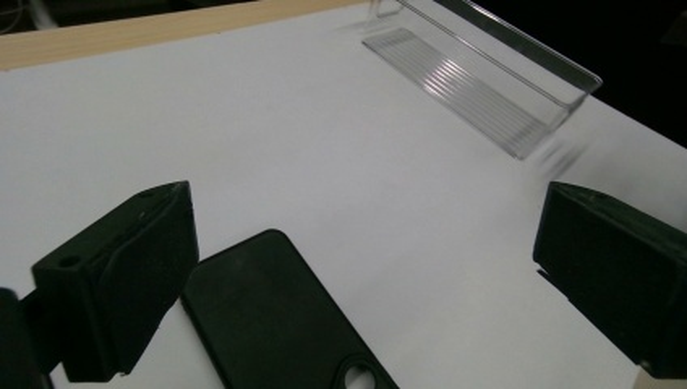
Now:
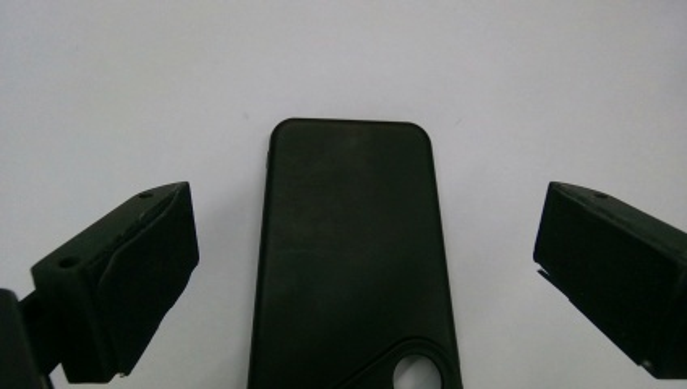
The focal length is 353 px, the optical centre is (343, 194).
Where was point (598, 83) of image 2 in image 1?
[445, 221]
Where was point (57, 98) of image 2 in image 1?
[31, 210]
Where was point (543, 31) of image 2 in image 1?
[411, 181]
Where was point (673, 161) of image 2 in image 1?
[489, 281]
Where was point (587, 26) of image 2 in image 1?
[442, 180]
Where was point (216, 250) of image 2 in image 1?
hidden
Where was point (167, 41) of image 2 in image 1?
[130, 171]
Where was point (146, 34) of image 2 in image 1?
[114, 165]
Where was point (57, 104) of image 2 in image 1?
[30, 215]
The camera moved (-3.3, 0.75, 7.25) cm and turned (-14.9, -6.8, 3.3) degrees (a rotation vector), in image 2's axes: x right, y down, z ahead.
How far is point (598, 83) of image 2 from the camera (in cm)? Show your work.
In image 1: (445, 221)
Lens distortion: small
Corrected for the turn = (445, 221) rotated by (14.9, 6.8, -3.3) degrees = (493, 120)
Disparity in x = 493 − 598 = -105 px
Pixels from centre = 493 − 343 = 150 px
Depth = (focal length × move right − pixels from centre × move ahead) ÷ disparity = (353 × (-3.3) − 150 × 7.25) ÷ (-105) = (-1164.9 − 1087.5) ÷ (-105) = -2252.4 ÷ (-105) = 21.5 cm
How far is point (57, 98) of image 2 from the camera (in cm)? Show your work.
In image 1: (31, 210)
Lens distortion: small
Corrected for the turn = (31, 210) rotated by (14.9, 6.8, -3.3) degrees = (94, 135)
Disparity in x = 94 − 57 = 37 px
Pixels from centre = 94 − 343 = -249 px
Depth = (focal length × move right − pixels from centre × move ahead) ÷ disparity = (353 × (-3.3) − (-249) × 7.25) ÷ 37 = (-1164.9 − (-1805.25)) ÷ 37 = 640.35 ÷ 37 = 17.3 cm
